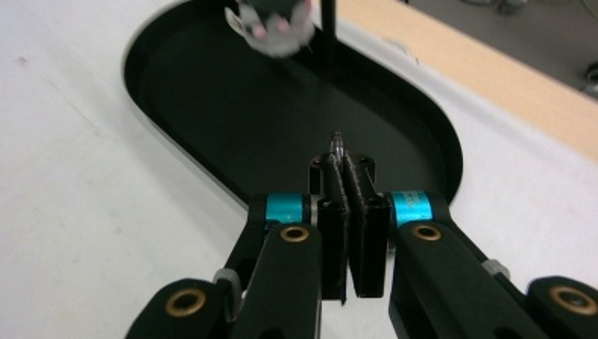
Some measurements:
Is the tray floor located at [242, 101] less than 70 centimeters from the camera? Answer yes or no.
yes

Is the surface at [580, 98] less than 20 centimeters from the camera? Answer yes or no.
no

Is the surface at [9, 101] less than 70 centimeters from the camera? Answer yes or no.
yes

